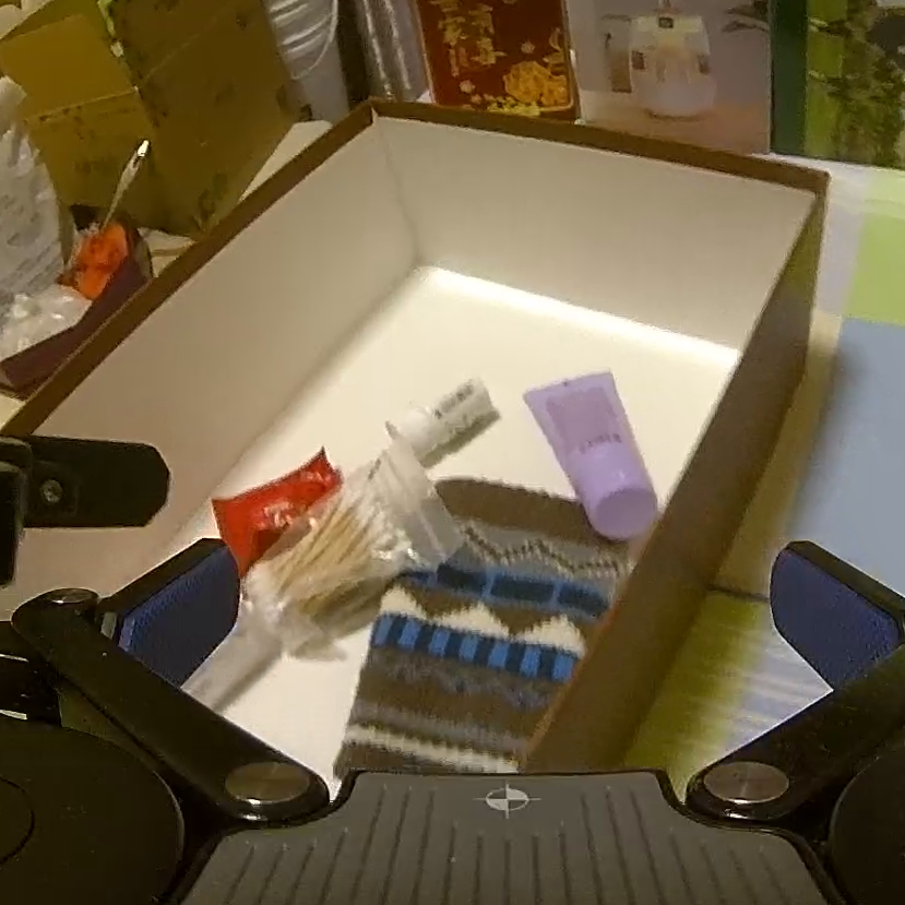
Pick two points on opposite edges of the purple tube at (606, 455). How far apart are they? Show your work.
True size: about 3.1 cm
Endpoints: (564, 471), (635, 445)
Size in the image = sqrt((635 - 564)^2 + (471 - 445)^2) = 76 px
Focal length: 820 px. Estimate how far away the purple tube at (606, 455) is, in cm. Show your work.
Depth = focal length * true size / size in the image = 820 * 3.1 / 76 = 33.4 cm
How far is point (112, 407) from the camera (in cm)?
32.4
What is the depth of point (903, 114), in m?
0.463
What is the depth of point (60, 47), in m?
0.939
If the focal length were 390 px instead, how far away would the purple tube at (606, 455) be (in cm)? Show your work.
Depth = focal length * true size / size in the image = 390 * 3.1 / 76 = 15.9 cm
